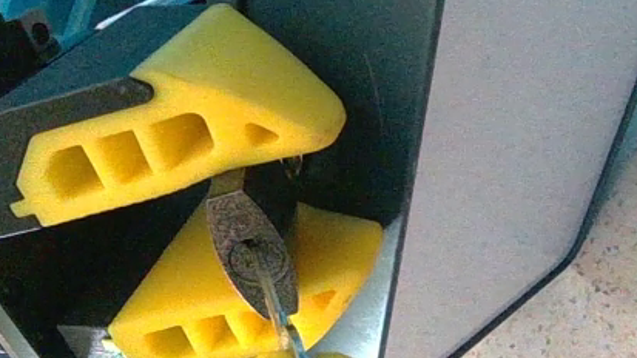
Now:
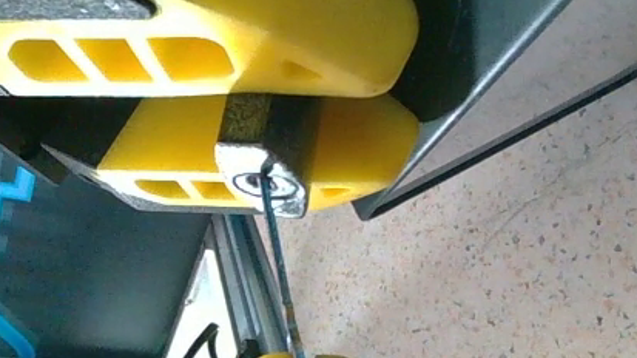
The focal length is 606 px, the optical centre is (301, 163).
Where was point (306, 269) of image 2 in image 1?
out of view
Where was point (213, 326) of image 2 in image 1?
out of view
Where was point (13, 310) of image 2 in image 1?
out of view
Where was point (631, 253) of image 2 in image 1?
out of view
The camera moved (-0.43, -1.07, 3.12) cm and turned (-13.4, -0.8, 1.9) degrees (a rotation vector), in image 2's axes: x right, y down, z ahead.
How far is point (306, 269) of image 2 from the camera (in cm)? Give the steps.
Same point in image 1: out of view, so can't triangulate
Depth by eye ≈ 44.4 cm
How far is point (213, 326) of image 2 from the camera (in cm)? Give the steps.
Same point in image 1: out of view, so can't triangulate
Depth by eye ≈ 48.7 cm
